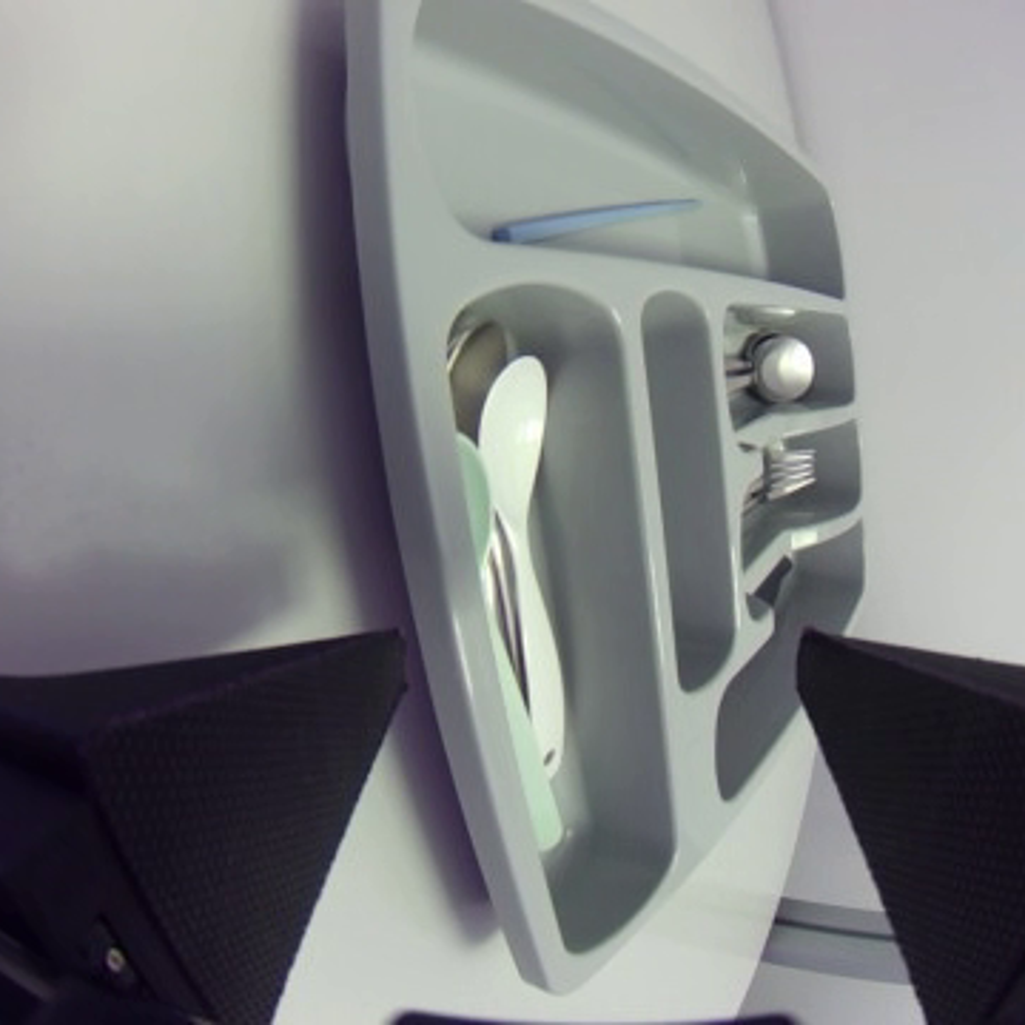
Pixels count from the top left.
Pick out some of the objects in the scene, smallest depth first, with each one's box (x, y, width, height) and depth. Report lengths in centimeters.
- metal spoon: [447, 322, 65, 119], 14.7 cm
- white plastic spoon: [478, 356, 89, 421], 16.1 cm
- gray cutlery tray: [347, 0, 516, 991], 20.0 cm
- metal spoon: [726, 333, 88, 71], 36.9 cm
- metal fork: [743, 441, 74, 71], 39.3 cm

